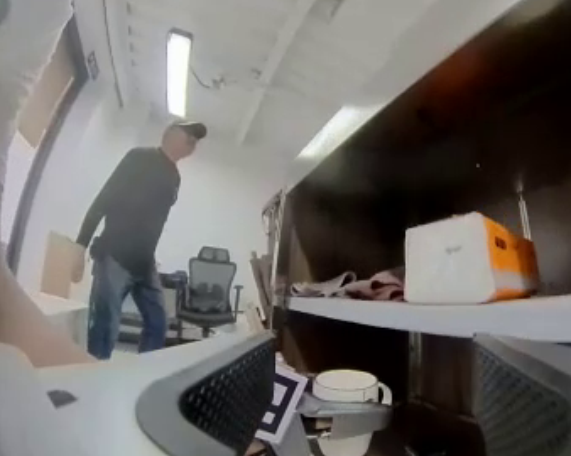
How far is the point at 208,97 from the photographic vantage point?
301.1cm

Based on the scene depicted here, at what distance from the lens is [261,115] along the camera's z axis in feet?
10.659

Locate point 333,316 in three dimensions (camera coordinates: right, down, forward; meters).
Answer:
(0.064, 0.129, 0.359)

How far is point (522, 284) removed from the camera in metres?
0.174

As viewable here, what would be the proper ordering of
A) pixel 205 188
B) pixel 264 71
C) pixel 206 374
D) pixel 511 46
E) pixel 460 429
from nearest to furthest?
pixel 206 374 < pixel 511 46 < pixel 460 429 < pixel 264 71 < pixel 205 188

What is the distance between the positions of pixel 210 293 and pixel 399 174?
2.683 meters

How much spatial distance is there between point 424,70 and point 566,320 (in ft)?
0.848

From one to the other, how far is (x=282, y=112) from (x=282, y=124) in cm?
24.7

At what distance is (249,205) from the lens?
146.27 inches

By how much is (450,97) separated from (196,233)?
3481 mm

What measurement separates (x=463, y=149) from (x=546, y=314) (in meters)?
0.315

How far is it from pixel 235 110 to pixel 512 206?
3.348m

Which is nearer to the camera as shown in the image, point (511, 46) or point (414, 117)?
point (511, 46)

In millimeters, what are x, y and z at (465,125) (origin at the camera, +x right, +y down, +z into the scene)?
(239, -142, 271)

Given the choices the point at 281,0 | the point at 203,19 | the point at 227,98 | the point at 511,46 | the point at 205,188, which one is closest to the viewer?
the point at 511,46

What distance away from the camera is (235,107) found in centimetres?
313.1

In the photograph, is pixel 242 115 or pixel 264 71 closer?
pixel 264 71

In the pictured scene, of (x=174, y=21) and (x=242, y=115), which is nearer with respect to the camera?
(x=174, y=21)

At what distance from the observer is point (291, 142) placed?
148.29 inches

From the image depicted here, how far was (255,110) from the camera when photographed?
291.7 cm

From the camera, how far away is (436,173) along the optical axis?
418mm

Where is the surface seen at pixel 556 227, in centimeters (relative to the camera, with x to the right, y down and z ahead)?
(52.8, 1.2, 32.1)

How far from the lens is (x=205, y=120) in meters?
3.495
